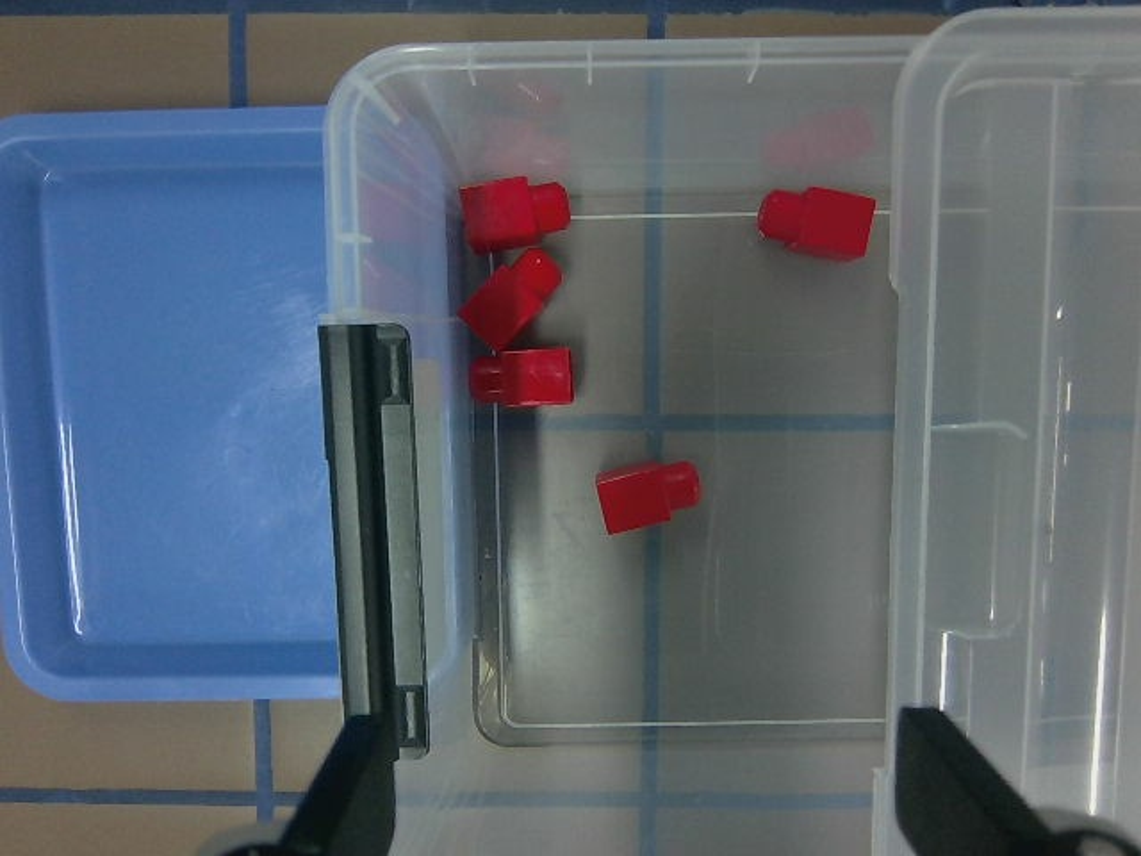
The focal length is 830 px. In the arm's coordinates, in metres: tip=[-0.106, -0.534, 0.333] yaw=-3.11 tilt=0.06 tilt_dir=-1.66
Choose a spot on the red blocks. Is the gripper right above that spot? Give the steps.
Red blocks: at (646, 494)
Going straight down, the gripper lands at: (599, 505)
Offset right in the image: about 0.025 m
Offset up in the image: about 0.005 m
Image right, in the arm's axes = (cos(yaw), sin(yaw)) = (cos(-3.11), sin(-3.11)) = (-1.000, -0.032)
Image up, in the arm's axes = (-sin(yaw), cos(yaw)) = (0.032, -1.000)
Move = offset right * image right + offset up * image up = 0.025 * (-1.000, -0.032) + 0.005 * (0.032, -1.000) = (-0.025, -0.006) m
Target = tip + move = (-0.106, -0.534) + (-0.025, -0.006) = (-0.131, -0.540) m
Length of the move = sqrt((-0.025)^2 + (-0.006)^2) = 0.026 m
Lined up (within 0.02 m)? 0.026 >= 0.02, so no
